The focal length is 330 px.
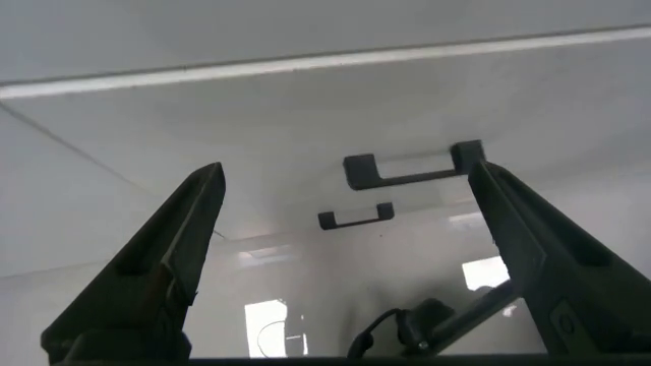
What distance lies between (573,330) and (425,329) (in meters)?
0.358

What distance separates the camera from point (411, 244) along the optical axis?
62.5 cm

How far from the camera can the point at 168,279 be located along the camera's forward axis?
0.080 m

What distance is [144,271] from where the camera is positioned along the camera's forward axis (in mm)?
81

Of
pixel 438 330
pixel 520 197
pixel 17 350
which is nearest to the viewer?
pixel 520 197

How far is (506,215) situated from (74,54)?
167 mm

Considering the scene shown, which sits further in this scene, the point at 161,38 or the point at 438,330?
the point at 438,330

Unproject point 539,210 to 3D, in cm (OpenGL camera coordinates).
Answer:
(6.5, -0.7, -9.9)

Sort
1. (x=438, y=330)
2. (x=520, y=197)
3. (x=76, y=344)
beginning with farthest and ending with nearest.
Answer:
(x=438, y=330) → (x=520, y=197) → (x=76, y=344)

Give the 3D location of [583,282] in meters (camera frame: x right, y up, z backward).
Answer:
(0.058, -0.021, -0.073)

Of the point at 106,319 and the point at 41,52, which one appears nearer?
the point at 106,319

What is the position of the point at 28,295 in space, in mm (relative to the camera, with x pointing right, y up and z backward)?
(-521, -189, -577)

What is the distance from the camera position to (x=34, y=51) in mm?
122

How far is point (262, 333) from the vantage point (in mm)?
578

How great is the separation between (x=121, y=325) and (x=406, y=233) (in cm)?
60.7

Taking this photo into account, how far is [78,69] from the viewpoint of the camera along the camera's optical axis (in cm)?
13.5

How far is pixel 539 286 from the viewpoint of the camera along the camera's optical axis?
0.086m

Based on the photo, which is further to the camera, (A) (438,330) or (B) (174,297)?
(A) (438,330)

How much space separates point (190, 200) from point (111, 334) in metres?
0.046

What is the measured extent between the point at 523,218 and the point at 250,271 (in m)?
0.568

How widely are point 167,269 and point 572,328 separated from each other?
0.319ft

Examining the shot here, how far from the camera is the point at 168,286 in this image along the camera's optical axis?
0.080 metres

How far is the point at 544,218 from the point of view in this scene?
0.096 metres
